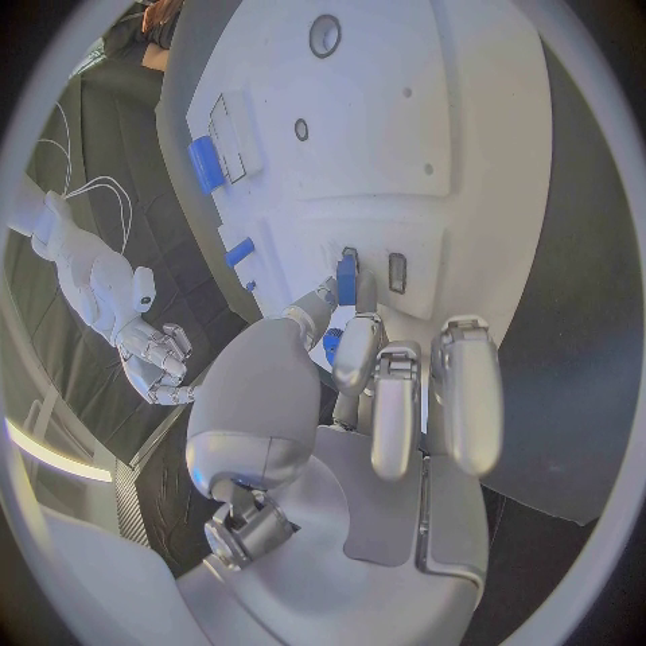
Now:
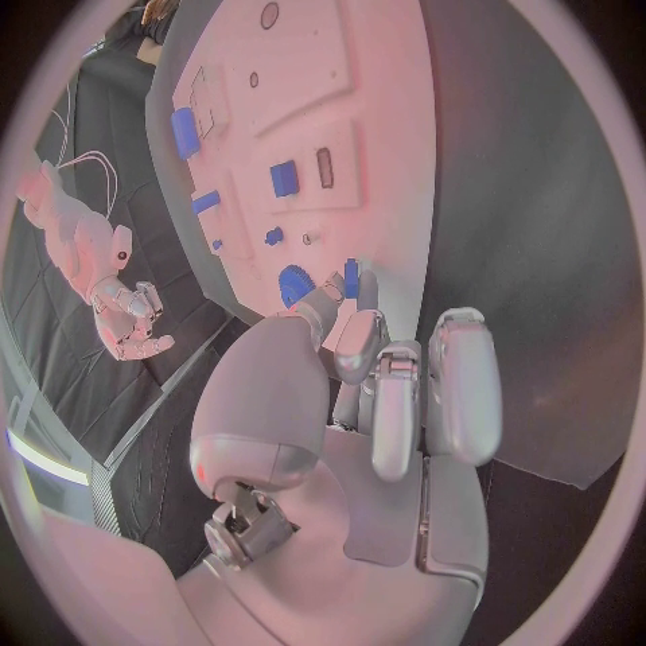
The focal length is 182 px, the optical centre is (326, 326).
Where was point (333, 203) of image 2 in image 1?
[400, 308]
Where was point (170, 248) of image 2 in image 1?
[191, 256]
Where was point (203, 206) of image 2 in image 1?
[236, 258]
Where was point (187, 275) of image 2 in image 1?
[210, 281]
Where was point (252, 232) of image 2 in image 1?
[293, 287]
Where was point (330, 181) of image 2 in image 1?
[401, 287]
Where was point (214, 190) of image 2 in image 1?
[247, 238]
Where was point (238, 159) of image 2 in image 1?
[277, 213]
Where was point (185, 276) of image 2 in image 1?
[207, 283]
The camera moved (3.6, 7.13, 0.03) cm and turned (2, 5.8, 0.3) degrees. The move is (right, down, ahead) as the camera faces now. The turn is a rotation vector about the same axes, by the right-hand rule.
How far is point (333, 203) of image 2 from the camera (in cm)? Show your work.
In image 1: (400, 308)
Lens distortion: too large to triangulate
Depth by eye ~ 13.2 cm
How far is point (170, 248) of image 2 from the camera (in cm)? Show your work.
In image 1: (191, 256)
Lens distortion: too large to triangulate
Depth by eye ~ 80.9 cm
